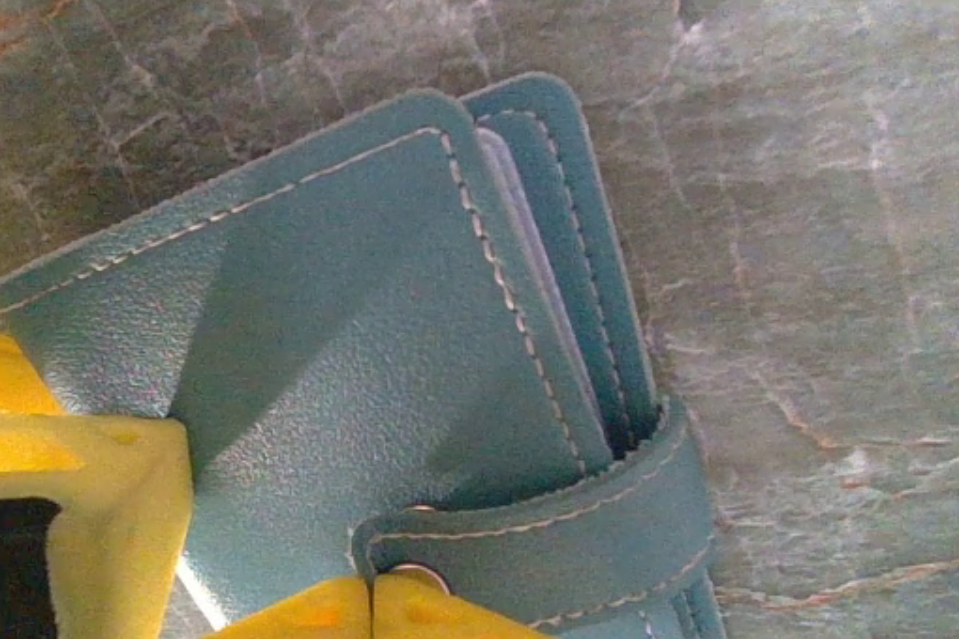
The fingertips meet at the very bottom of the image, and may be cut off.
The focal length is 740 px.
Along the approach vector, what's the offset from the TCP to the holder located at <331, 305> (centimetres)? Just the number. -> 0.8
From the wrist cam's point of view, where is the snap located at <414, 579> relative to the gripper's aim, horizontally and vertically (centimetres)? Just the number. Use signs: + is right and down. -> 0.4, -0.7
How far is the strap located at <574, 530> from where the fingertips are (centimetres)? Just the number. -> 2.7
How far do I shift left or right to line up with the holder located at <331, 305> (centimetres)? Just the number. Count right as positive. -> -0.5
